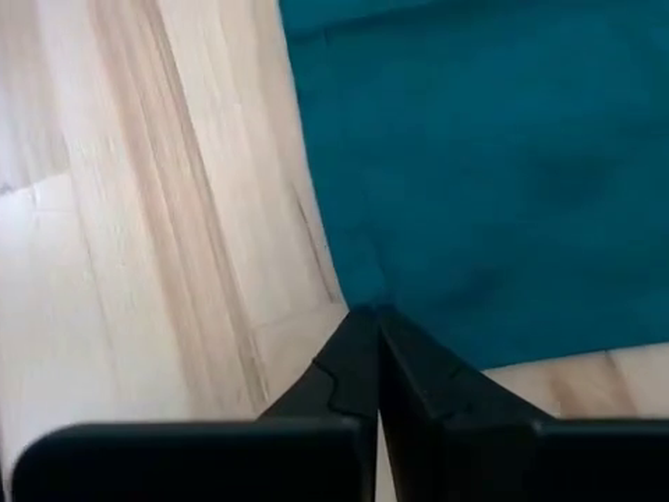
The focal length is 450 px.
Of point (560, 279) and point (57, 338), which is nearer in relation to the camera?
point (560, 279)

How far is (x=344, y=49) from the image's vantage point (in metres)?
0.144

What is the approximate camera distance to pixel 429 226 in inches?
5.07

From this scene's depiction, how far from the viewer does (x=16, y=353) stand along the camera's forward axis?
0.479 ft

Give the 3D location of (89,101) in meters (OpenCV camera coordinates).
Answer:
(-0.086, -0.052, 0.157)

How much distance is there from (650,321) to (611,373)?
0.017 meters

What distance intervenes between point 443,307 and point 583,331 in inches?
1.46

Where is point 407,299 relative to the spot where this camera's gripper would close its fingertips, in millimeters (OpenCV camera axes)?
(10, -4, 17)

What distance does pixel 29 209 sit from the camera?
15.4 centimetres

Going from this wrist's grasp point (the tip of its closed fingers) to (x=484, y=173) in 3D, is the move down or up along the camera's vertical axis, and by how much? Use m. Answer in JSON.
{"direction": "up", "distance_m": 0.040}

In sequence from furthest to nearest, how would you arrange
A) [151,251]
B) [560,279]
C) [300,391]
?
[151,251], [560,279], [300,391]

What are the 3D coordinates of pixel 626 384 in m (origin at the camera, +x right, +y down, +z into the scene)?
(0.076, 0.035, 0.117)

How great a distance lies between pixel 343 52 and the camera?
0.144 metres

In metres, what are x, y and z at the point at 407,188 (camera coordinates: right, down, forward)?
(0.021, -0.018, 0.132)

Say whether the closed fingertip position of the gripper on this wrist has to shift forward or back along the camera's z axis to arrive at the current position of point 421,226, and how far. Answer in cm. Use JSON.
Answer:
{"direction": "forward", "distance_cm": 2.0}

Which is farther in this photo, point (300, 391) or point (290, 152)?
point (290, 152)

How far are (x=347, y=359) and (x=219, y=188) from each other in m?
0.087

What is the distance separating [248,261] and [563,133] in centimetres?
9.9

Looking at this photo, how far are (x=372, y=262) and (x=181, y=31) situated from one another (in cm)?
10.5

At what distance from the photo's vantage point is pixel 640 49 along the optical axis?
0.128m

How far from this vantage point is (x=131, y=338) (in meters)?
0.140

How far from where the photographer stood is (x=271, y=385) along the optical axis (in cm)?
13.1

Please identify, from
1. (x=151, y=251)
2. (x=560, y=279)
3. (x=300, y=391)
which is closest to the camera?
(x=300, y=391)

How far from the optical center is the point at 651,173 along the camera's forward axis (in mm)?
123

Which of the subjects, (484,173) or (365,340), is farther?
(484,173)

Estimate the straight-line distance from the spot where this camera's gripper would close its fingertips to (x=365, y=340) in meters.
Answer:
0.027
